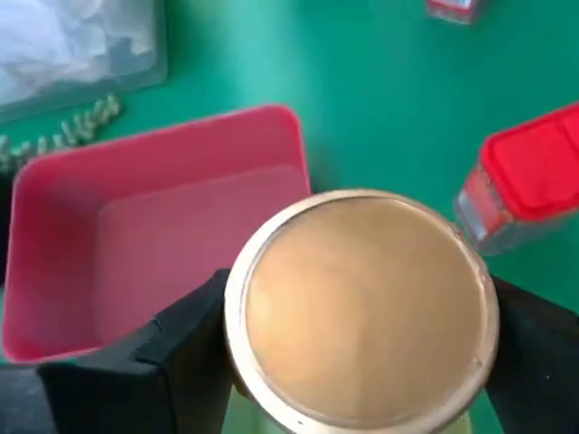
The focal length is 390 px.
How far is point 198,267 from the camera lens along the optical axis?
0.977 feet

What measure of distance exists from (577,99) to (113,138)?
14.57 inches

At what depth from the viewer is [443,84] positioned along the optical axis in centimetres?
30.3

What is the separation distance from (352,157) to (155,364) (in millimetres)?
262

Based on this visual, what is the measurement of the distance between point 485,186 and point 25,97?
352 mm

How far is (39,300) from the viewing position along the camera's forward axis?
0.835ft

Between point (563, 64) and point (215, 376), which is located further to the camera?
point (563, 64)

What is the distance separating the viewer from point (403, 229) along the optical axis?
0.309ft

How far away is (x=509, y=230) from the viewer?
205 mm

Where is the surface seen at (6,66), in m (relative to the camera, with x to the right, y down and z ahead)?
(-0.207, -0.110, 0.298)

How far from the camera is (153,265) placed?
0.31m

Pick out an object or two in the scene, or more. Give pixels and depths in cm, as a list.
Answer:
- round cream-topped jar (360, 306): 8.7 cm

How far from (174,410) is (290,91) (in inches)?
11.75

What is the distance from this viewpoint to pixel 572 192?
0.550 feet

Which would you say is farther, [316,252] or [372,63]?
[372,63]

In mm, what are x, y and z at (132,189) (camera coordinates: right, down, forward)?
(-117, -20, 300)

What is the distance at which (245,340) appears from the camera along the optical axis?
85 mm

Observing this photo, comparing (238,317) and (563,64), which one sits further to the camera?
(563,64)
